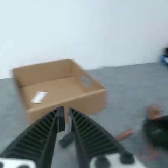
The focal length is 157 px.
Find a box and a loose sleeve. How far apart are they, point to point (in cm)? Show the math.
Box: pixel (78, 103), depth ≈ 34.5 cm
Loose sleeve: pixel (66, 140), depth ≈ 31.1 cm
Difference across the image ≈ 7.4 cm
Depth difference = 34.5 − 31.1 = 3.4 cm
Distance = √(difference across the image² + depth difference²) = √(7.4² + 3.4²) = 8.1 cm
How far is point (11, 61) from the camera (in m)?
0.496
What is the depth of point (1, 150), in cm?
30.2
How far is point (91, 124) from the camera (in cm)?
10.7
